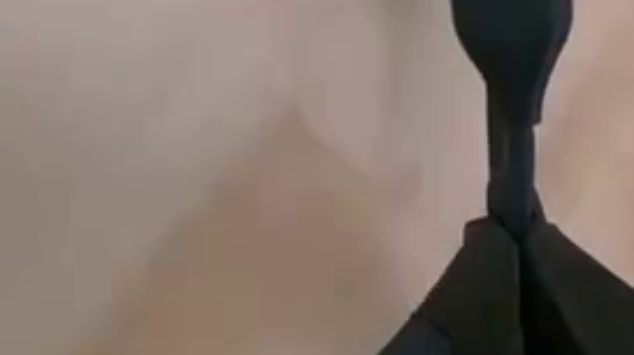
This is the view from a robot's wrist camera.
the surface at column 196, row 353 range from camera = 11.8 centimetres.
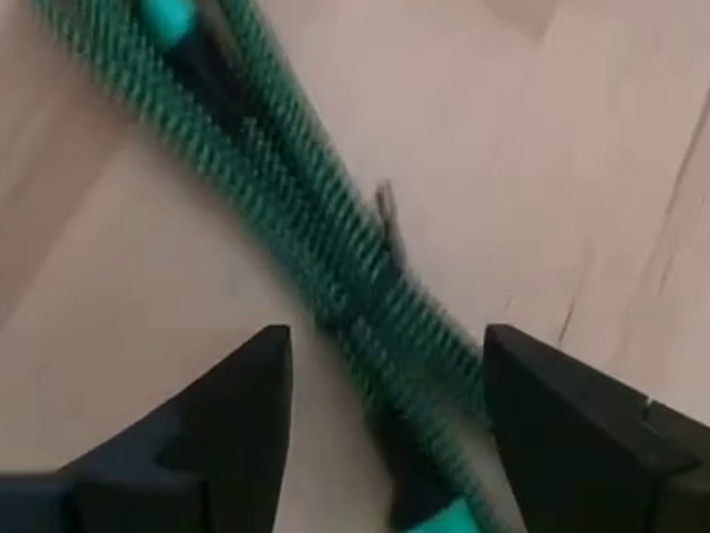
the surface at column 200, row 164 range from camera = 10.7 centimetres.
